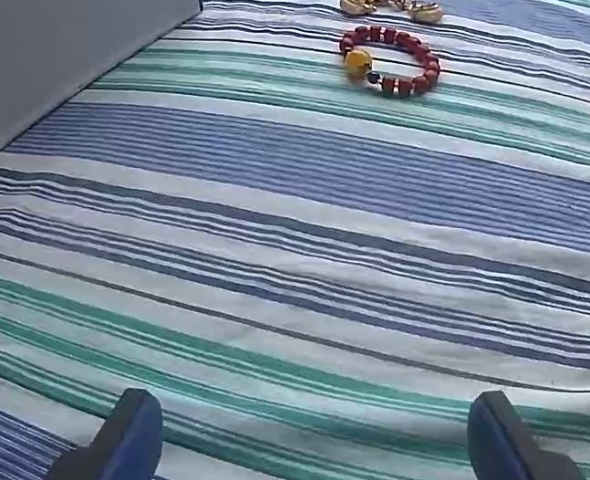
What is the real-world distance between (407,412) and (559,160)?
17.5cm

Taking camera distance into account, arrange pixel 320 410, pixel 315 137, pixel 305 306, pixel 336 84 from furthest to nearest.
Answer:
pixel 336 84 → pixel 315 137 → pixel 305 306 → pixel 320 410

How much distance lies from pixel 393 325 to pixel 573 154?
0.16m

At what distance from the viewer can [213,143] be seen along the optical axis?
0.32 metres

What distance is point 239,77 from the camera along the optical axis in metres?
0.35

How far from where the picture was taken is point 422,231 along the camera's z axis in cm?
26.6

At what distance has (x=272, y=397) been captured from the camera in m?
0.22

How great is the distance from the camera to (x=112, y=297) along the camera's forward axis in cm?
25.7

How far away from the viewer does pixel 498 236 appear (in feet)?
0.85

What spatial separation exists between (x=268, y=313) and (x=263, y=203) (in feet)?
0.21

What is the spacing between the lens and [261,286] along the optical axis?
25.5cm

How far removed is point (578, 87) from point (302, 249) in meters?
0.22

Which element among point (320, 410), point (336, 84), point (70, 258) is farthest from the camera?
point (336, 84)

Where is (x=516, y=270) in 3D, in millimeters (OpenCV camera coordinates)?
(103, 14, 247)

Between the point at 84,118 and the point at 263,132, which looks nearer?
the point at 263,132

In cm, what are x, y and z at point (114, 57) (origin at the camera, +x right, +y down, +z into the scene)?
(-12.9, -13.0, 37.1)

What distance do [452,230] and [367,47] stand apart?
16.4cm

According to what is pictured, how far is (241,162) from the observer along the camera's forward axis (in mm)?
305

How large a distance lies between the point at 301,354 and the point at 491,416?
0.13 metres

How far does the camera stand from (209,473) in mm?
204

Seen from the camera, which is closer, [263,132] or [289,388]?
[289,388]

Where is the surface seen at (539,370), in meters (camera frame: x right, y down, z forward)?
(0.103, 0.055, 0.217)
